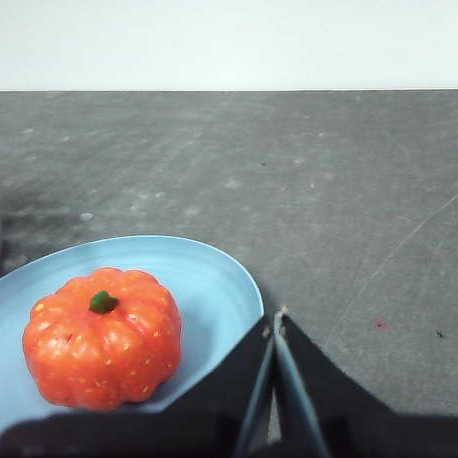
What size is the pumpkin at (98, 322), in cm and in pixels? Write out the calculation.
Real size ~ 7.3 cm
Edge pixels: (86, 276), (120, 404)
Size in the image = sqrt((120 - 86)**2 + (404 - 276)**2) = 132 px
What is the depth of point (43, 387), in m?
0.22
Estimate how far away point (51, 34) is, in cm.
77.1
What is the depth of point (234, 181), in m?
0.48
